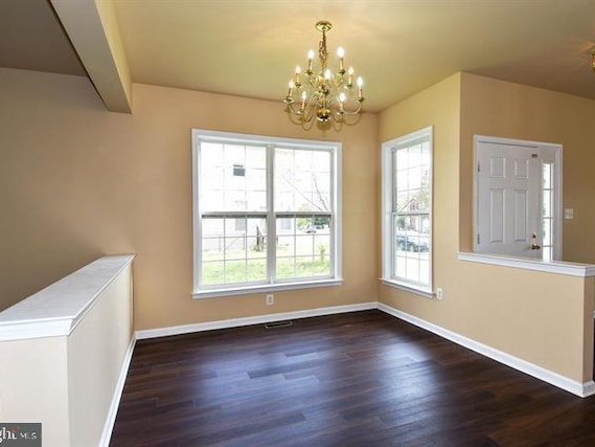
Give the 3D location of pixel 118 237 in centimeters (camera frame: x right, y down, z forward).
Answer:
(-184, 14, 347)

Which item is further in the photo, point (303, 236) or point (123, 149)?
point (303, 236)

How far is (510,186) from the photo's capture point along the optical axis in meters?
3.55

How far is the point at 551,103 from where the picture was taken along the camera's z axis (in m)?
3.76

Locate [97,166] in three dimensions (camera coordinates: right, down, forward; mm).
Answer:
(-2013, -569, 3401)

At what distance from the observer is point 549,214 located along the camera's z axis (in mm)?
3837

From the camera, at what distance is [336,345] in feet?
10.9

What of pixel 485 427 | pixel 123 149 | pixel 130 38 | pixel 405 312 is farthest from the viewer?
pixel 405 312

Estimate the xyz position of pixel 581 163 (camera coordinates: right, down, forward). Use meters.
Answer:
(3.48, -0.73, 4.02)

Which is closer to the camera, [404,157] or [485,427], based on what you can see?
[485,427]

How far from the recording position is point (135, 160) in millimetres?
3519

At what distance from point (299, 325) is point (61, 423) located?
2883 millimetres

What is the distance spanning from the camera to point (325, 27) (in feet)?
8.11

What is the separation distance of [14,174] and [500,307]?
466cm

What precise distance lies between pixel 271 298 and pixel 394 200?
81.0 inches

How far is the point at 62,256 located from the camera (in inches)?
130

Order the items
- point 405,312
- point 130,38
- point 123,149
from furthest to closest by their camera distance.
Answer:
point 405,312
point 123,149
point 130,38

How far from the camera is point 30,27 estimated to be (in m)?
2.50

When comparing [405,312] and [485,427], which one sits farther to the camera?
[405,312]

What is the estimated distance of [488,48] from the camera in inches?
111

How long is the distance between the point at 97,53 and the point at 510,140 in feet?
12.5

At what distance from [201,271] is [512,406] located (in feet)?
10.1

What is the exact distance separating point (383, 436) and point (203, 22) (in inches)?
119
